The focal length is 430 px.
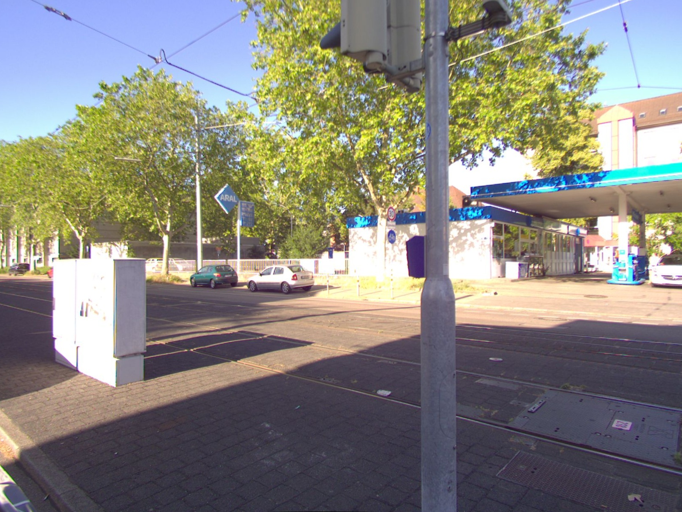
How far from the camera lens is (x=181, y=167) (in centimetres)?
3188

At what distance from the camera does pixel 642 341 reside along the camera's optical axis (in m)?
7.17

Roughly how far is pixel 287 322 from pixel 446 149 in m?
8.10

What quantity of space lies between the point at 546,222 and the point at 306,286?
19.7 m

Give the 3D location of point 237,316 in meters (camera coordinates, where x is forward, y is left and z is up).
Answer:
(10.83, 2.67, -1.51)

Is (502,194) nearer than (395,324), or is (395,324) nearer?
(395,324)

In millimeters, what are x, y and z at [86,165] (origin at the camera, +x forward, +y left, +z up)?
(31707, 19432, 6733)

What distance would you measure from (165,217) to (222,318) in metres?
29.8

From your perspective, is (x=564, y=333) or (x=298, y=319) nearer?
(x=564, y=333)

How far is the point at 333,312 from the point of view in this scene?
11.5 metres

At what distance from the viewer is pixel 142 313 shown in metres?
4.78

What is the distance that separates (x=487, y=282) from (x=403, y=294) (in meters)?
5.83

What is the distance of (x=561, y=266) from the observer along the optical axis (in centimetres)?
3526

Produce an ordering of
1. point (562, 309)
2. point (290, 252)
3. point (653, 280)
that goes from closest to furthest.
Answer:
1. point (562, 309)
2. point (653, 280)
3. point (290, 252)

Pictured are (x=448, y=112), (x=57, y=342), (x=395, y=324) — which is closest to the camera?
(x=448, y=112)

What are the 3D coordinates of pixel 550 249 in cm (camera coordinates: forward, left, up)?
(3297, -1589, 48)

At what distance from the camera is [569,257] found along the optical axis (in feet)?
123

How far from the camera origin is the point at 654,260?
2214cm

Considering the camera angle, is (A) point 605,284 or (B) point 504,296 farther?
(A) point 605,284

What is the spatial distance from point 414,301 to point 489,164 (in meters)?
8.17

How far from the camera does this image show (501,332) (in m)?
8.23

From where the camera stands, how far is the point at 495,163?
2086cm

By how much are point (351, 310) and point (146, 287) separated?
25.8ft
